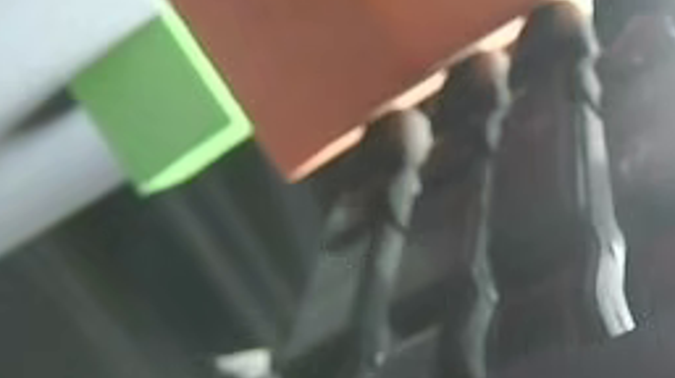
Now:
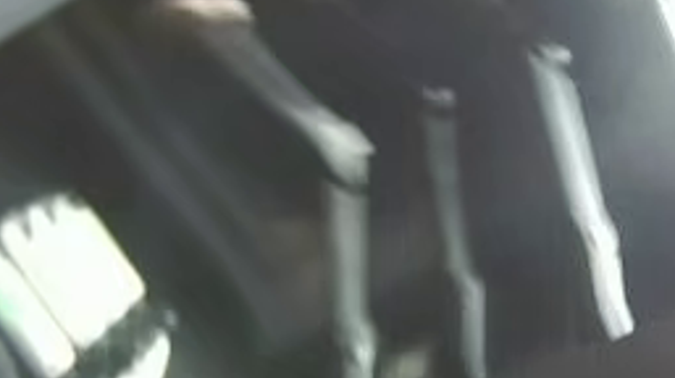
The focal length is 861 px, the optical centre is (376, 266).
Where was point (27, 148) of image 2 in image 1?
[129, 278]
